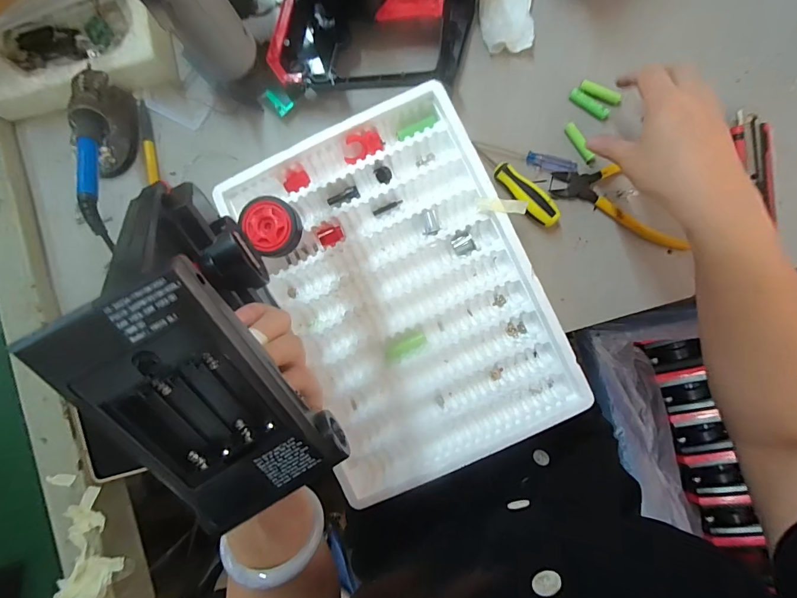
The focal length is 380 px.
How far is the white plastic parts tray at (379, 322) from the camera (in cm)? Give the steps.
Edges: (322, 130), (476, 462)
Real size ≈ 36.2 cm
Size in pixels = sqrt((476 - 322)^2 + (462 - 130)^2) = 366 px
Depth = focal length * real size / size in pixels = 380 * 36.2 / 366 = 37.6 cm
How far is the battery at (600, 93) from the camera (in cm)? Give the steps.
Edges: (580, 83), (620, 102)
Real size ≈ 4.6 cm
Size in pixels = sqrt((620 - 580)^2 + (102 - 83)^2) = 44 px
Depth = focal length * real size / size in pixels = 380 * 4.6 / 44 = 39.7 cm
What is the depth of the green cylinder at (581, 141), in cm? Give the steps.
Edges: (567, 123), (592, 162)
Real size ≈ 4.8 cm
Size in pixels = sqrt((592 - 567)^2 + (162 - 123)^2) = 46 px
Depth = focal length * real size / size in pixels = 380 * 4.8 / 46 = 39.7 cm
